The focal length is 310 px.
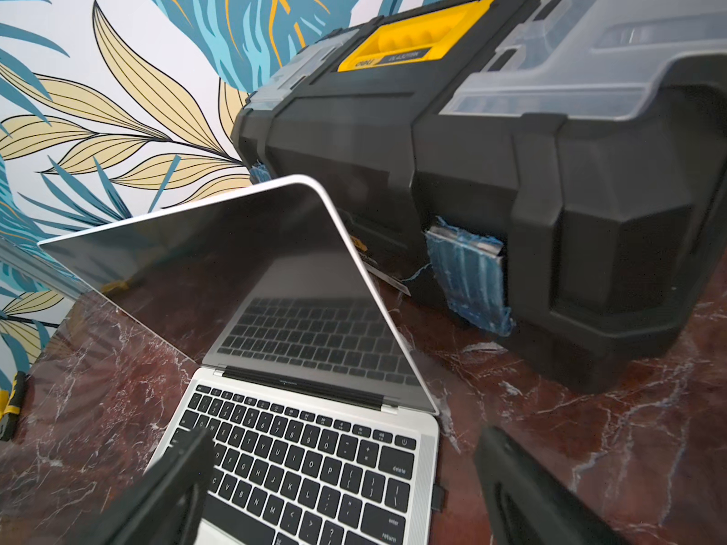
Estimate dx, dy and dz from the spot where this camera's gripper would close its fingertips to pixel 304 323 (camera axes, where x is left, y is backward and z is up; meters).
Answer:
(0.034, -0.103, 0.019)

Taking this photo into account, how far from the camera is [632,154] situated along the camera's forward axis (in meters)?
0.107

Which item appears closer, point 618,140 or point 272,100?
point 618,140

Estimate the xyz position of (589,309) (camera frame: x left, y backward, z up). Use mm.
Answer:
(-98, -141, -15)

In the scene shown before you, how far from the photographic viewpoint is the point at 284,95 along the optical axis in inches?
11.77

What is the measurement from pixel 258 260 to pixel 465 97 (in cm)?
13.1

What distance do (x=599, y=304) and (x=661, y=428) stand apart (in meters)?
0.129

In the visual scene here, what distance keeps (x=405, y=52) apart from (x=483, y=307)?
0.187 metres

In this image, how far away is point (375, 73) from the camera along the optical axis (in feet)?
0.750

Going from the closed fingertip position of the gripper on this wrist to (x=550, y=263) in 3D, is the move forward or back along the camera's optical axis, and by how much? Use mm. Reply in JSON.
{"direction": "forward", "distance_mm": 34}

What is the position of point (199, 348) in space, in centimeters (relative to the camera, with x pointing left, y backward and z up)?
(17.7, -32.0, -7.6)

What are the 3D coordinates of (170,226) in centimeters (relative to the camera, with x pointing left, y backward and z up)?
(10.5, -15.8, 2.3)

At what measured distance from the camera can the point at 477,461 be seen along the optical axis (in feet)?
0.343

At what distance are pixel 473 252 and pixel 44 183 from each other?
78.1 cm

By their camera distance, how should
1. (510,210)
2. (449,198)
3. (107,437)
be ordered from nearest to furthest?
(510,210), (449,198), (107,437)

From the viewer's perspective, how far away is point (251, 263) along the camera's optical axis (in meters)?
0.163

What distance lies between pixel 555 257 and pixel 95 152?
691 mm

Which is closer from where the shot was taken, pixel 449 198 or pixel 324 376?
pixel 449 198

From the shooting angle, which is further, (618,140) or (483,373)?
(483,373)

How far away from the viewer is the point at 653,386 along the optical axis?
0.695ft

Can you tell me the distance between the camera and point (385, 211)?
8.26 inches

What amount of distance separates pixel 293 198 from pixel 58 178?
2.305 feet

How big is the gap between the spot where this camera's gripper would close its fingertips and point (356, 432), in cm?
18.2

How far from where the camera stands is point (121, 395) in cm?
42.5

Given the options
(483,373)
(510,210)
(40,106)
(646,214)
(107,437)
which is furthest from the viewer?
(40,106)

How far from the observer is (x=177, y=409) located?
13.86 inches

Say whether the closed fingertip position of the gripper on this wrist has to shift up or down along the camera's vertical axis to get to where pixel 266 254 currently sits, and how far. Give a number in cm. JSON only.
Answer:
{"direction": "up", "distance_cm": 5.8}
